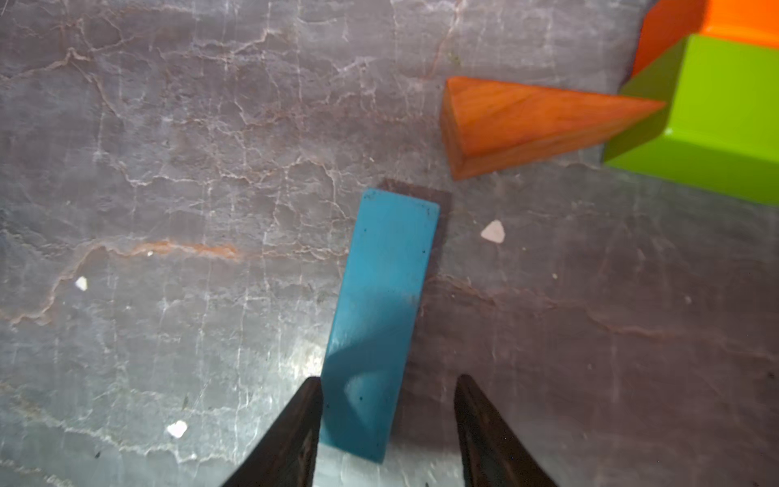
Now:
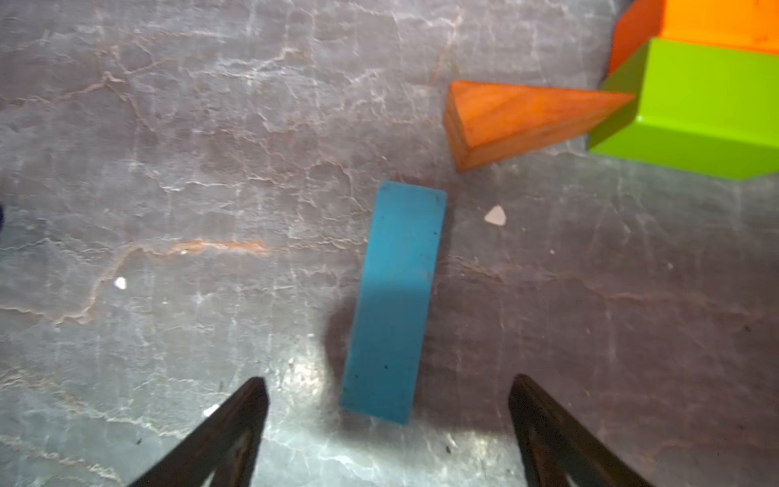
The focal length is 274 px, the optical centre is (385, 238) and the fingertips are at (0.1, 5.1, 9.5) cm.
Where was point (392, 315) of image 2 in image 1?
[371, 339]
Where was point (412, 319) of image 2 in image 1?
[393, 344]
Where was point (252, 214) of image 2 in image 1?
[225, 215]
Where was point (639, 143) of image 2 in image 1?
[663, 158]
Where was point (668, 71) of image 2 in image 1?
[708, 75]
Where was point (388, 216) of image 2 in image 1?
[371, 229]
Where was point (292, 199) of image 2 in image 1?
[269, 201]
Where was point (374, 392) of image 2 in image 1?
[346, 425]
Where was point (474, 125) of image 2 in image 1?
[472, 130]
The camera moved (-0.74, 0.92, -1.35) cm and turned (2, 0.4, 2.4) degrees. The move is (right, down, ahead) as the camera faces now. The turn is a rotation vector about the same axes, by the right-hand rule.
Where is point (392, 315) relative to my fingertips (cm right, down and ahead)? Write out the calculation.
In image 1: (371, 339)
Lens distortion: small
Without the rotation = (371, 339) rotated by (-2, -0.4, -2.4) degrees = (373, 351)
Shift in y = 351 − 315 = 36 px
Pixels from centre = 351 − 238 = 113 px
Depth = (focal length × move down − pixels from centre × move ahead) / shift = (274 × 0.92 − 113 × (-1.35)) / 36 = (252.08 − (-152.55)) / 36 = 404.63 / 36 = 11.2 cm
Right of the camera ≈ 0.3 cm
Down from the camera ≈ 2.9 cm
From the fingertips = (right, down, depth) − fingertips = (0.3, 2.9, 11.2) − (0.1, 5.1, 9.5) = (0.2, -2.2, 1.7) cm
Between the fingers? no
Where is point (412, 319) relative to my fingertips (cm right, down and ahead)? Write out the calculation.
In image 1: (393, 344)
Lens distortion: small
Without the rotation = (393, 344) rotated by (-2, -0.4, -2.4) degrees = (396, 355)
Shift in y = 355 − 319 = 36 px
Pixels from centre = 355 − 238 = 117 px
Depth = (focal length × move down − pixels from centre × move ahead) / shift = (274 × 0.92 − 117 × (-1.35)) / 36 = (252.08 − (-157.95)) / 36 = 410.03 / 36 = 11.4 cm
Right of the camera ≈ 1.1 cm
Down from the camera ≈ 3.2 cm
From the fingertips = (right, down, depth) − fingertips = (1.1, 3.2, 11.4) − (0.1, 5.1, 9.5) = (1.0, -1.9, 1.9) cm
Between the fingers? no
